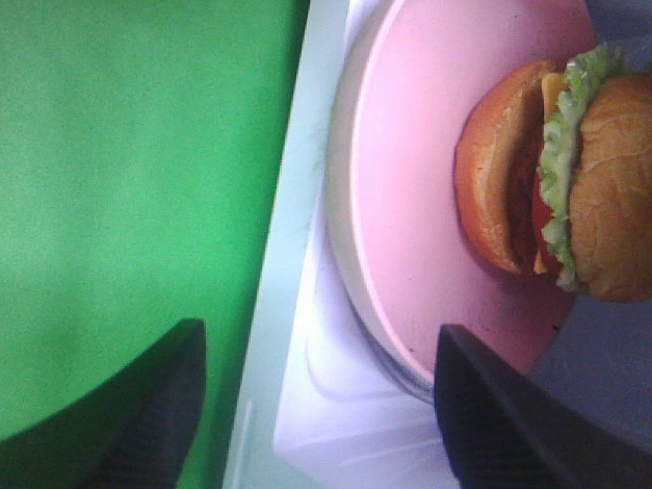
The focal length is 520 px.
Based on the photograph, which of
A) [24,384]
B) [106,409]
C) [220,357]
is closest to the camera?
[106,409]

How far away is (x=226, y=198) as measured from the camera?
8.87 inches

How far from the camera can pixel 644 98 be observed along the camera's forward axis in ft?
0.670

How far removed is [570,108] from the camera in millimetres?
205

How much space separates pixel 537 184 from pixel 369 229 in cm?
7.3

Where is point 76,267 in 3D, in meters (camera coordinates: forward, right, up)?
(0.189, -0.089, -0.008)

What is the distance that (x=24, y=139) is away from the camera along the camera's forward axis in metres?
0.173

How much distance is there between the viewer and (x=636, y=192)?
199mm

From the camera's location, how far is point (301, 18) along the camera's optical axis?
23.8 cm

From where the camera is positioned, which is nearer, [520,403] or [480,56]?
[520,403]

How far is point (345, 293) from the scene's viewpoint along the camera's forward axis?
0.753ft

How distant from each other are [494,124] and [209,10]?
13.0 centimetres

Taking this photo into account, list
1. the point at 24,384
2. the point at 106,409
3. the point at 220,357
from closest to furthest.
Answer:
1. the point at 106,409
2. the point at 24,384
3. the point at 220,357

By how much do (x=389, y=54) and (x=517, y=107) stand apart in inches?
2.63

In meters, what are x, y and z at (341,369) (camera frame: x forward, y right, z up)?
(0.233, 0.007, -0.055)

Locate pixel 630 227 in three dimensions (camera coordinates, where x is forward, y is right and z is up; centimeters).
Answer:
(20.2, 11.8, 0.7)

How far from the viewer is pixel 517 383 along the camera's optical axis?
0.093m

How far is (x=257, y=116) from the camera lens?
23.0cm

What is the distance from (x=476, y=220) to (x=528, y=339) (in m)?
0.079

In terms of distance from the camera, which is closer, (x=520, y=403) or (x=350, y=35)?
(x=520, y=403)

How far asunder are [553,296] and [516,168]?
9.3 cm

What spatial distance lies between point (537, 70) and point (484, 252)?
0.088m

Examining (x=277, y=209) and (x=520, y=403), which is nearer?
(x=520, y=403)
